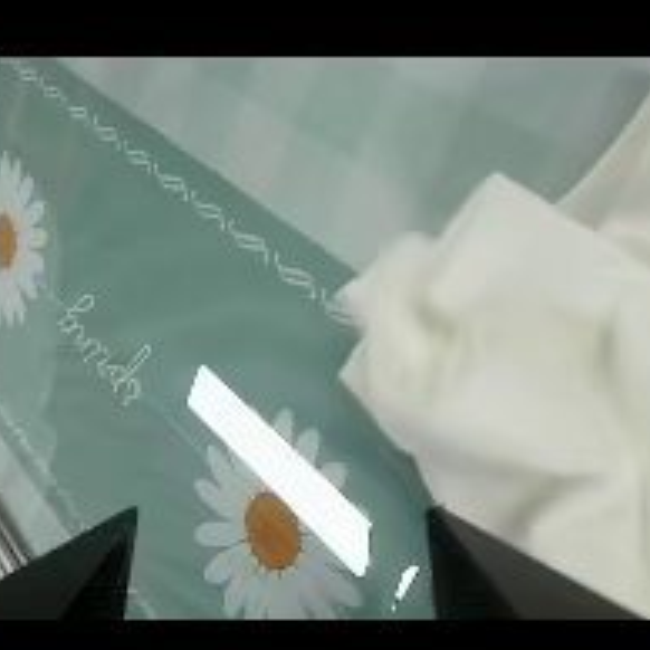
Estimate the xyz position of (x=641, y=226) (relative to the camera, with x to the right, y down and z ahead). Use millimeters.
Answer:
(100, -31, 254)

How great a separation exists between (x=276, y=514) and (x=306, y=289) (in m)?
0.112

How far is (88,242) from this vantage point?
49.4 centimetres

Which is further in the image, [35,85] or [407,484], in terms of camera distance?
[35,85]

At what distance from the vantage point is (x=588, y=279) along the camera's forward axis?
265 millimetres

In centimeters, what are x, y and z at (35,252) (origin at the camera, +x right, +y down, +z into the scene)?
(-20.8, -5.2, 54.5)

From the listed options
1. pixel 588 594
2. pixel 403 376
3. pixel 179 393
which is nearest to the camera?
pixel 588 594

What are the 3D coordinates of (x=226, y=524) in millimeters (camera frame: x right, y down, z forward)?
(-53, 107, 402)

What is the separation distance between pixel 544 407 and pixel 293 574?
0.527ft

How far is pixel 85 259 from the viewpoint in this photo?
1.632ft

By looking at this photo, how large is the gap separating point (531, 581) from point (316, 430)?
214 millimetres

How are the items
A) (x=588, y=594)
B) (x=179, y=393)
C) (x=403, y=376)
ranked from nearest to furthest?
(x=588, y=594), (x=403, y=376), (x=179, y=393)

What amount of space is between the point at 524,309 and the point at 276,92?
0.171 meters

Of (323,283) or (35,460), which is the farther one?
(35,460)

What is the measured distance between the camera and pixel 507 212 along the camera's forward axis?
286 millimetres

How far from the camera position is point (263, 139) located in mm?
382

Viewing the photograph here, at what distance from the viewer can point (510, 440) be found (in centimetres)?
28.0

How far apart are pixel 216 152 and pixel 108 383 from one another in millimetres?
168

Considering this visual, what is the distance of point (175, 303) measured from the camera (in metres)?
0.431

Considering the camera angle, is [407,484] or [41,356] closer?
[407,484]

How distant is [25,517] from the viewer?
566 millimetres

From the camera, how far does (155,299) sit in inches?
17.48

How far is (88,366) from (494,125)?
314 mm
